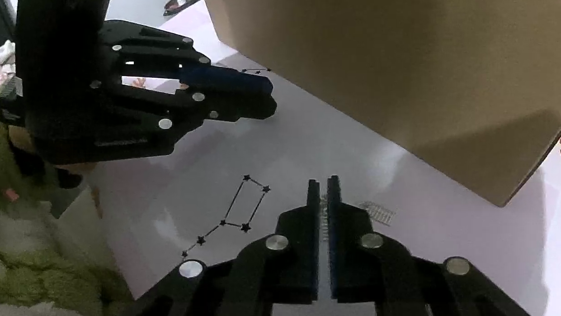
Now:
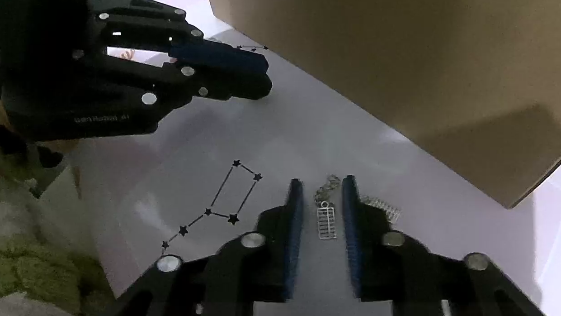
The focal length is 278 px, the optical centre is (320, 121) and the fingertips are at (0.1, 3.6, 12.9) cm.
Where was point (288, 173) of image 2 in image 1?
[298, 182]
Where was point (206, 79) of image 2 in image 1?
[215, 103]
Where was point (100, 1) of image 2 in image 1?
[110, 32]
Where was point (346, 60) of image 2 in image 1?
[341, 79]
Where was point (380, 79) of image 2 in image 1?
[372, 95]
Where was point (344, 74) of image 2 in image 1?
[341, 92]
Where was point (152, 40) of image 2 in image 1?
[162, 67]
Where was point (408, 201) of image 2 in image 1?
[403, 205]
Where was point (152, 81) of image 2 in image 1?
[166, 107]
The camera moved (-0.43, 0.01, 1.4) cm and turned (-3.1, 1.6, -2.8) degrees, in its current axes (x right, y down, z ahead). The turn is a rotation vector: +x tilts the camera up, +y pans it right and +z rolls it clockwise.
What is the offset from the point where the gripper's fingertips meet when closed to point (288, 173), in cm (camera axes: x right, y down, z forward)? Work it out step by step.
Match in image 1: (298, 182)
Lens distortion: small
Corrected for the turn = (298, 182) rotated by (3.1, -1.6, 2.8) degrees = (288, 165)
Disparity in y = 165 - 173 = -8 px, too small to triangulate
Depth ≈ 14.0 cm
Right of the camera = (x - centre x) * depth / focal length = (288 - 320) * 14.0 / 278 = -1.6 cm
Down from the camera = (y - centre y) * depth / focal length = (173 - 121) * 14.0 / 278 = 2.6 cm
Offset = (right, down, depth) - fingertips = (-1.6, 2.6, 14.0) - (0.1, 3.6, 12.9) = (-1.7, -1.0, 1.1) cm
Between the fingers? maybe
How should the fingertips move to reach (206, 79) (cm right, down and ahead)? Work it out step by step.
Match in image 1: (215, 103)
Lens distortion: small
Corrected for the turn = (215, 103) rotated by (3.1, -1.6, 2.8) degrees = (207, 82)
Disparity in y = 82 - 79 = 3 px, too small to triangulate
Depth ≈ 13.4 cm
Right of the camera ≈ -5.9 cm
Down from the camera ≈ -2.1 cm
Offset = (right, down, depth) - fingertips = (-5.9, -2.1, 13.4) - (0.1, 3.6, 12.9) = (-6.0, -5.7, 0.5) cm
Between the fingers? no
